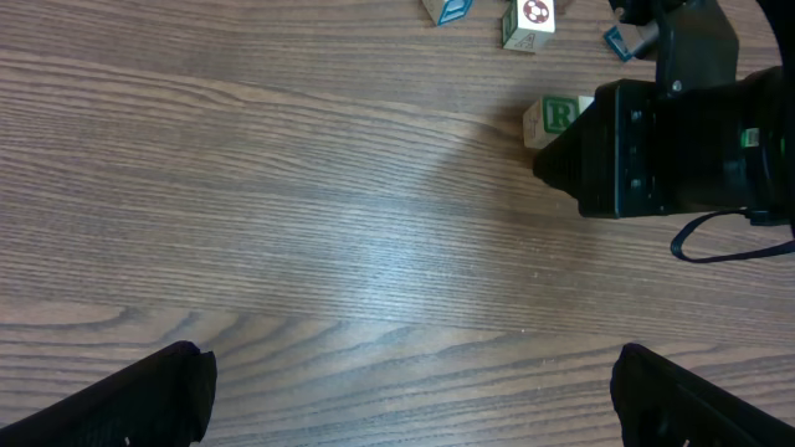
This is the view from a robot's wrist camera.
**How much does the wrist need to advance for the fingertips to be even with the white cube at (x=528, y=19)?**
273 millimetres

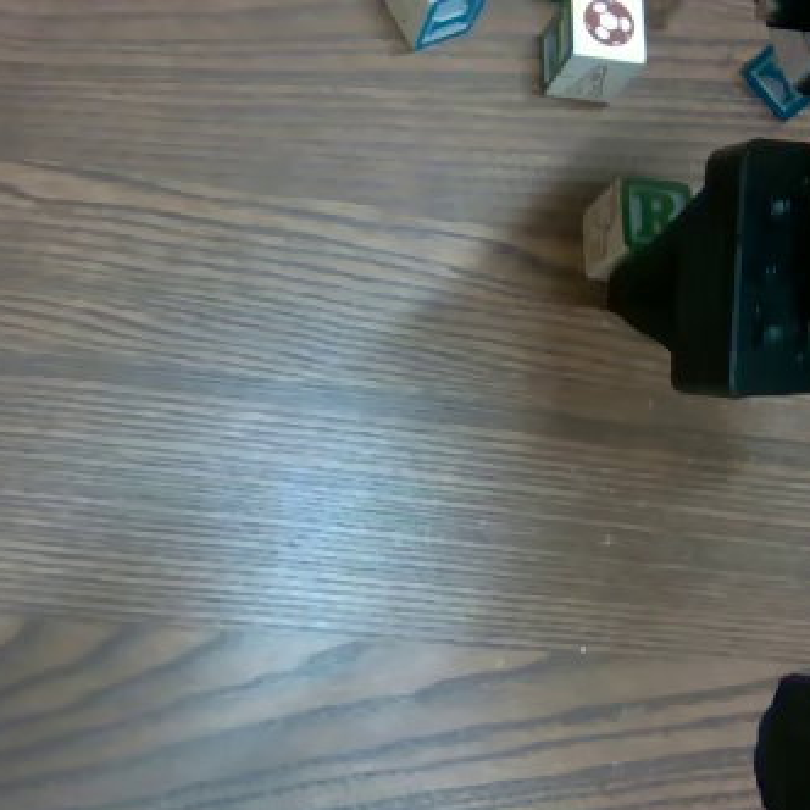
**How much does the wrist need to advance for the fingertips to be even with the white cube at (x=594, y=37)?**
273 millimetres

